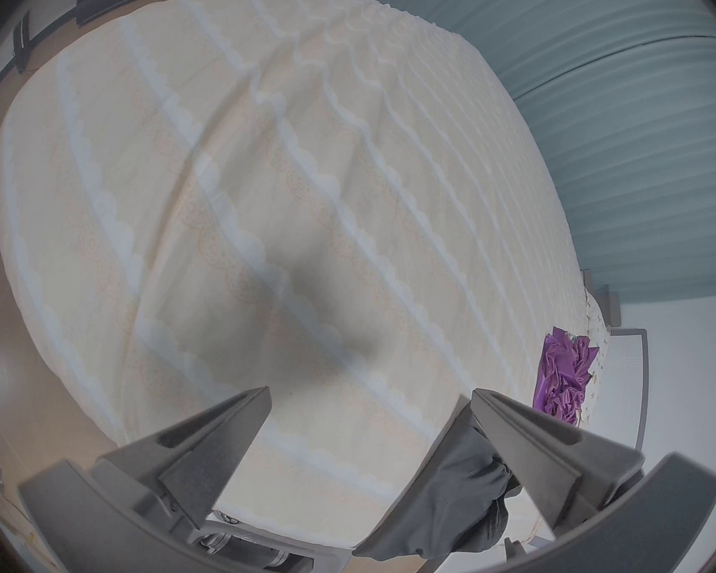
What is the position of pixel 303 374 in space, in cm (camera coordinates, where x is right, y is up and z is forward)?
(-3.8, -6.0, 14.3)

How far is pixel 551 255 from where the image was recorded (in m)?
0.508

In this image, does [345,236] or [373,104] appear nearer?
[345,236]

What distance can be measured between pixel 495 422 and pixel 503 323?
283 mm

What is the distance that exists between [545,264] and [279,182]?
0.634 m

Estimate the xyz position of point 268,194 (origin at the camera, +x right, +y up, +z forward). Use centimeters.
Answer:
(-6.2, 6.3, 13.9)

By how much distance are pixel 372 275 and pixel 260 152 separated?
0.421 ft

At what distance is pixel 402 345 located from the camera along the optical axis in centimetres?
18.8

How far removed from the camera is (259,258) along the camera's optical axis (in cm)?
13.4

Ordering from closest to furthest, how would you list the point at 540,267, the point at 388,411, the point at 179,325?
the point at 179,325
the point at 388,411
the point at 540,267

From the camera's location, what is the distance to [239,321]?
0.411 feet

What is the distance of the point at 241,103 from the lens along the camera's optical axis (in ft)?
0.417

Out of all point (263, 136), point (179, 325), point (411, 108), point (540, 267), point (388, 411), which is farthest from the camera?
point (540, 267)

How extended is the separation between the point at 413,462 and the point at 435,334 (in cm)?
13.6

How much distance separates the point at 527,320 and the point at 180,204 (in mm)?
511

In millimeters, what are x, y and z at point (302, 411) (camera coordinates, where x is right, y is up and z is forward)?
(-39, -88, 139)

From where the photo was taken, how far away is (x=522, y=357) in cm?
33.0

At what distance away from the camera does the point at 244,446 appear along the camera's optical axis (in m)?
0.067

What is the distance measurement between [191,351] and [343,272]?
0.376 feet

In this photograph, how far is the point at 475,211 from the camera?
0.909ft

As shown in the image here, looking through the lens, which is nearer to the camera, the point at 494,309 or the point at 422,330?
the point at 422,330

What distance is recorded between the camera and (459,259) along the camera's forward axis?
24.3 centimetres

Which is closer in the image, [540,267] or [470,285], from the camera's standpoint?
[470,285]
